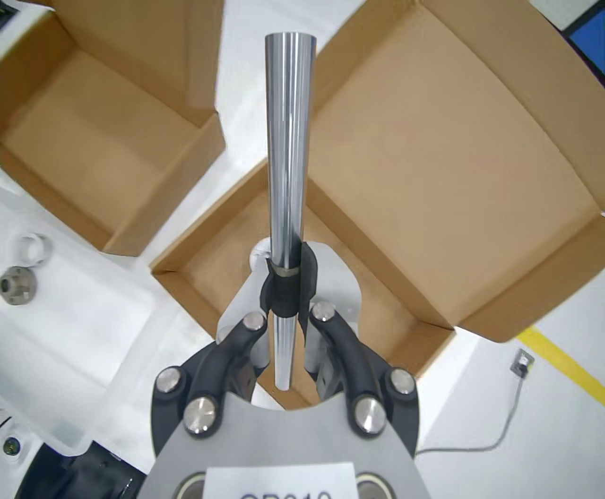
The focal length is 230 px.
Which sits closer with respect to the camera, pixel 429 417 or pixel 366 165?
pixel 366 165

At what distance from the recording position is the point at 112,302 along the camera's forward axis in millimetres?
302

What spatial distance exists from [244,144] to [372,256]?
25.5cm

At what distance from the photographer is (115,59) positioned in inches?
11.71

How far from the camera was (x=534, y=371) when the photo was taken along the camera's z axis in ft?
2.914

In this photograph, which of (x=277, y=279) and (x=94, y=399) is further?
(x=94, y=399)

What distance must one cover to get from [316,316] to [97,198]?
15.04 inches

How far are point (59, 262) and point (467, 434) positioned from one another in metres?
1.305

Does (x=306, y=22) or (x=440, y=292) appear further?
(x=306, y=22)

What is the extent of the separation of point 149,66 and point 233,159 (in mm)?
152

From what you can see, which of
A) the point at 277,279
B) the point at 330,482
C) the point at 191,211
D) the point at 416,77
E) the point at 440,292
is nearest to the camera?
the point at 330,482

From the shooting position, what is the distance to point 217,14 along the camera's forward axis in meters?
0.175

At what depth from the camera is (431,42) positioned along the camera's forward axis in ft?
0.721

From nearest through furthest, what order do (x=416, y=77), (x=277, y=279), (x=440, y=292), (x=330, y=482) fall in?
(x=330, y=482) → (x=277, y=279) → (x=416, y=77) → (x=440, y=292)

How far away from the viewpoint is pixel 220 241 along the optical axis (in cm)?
32.3

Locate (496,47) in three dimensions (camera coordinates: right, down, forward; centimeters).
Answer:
(19.7, -19.7, 20.1)

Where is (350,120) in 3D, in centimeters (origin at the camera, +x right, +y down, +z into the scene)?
(5.7, -13.9, 25.1)

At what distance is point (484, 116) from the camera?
0.740 feet

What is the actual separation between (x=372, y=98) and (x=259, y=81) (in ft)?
0.706

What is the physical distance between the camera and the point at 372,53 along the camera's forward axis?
231 millimetres

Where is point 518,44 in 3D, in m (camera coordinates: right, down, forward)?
(0.211, -0.194, 0.191)

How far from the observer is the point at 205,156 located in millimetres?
300

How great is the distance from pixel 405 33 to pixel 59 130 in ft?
1.589
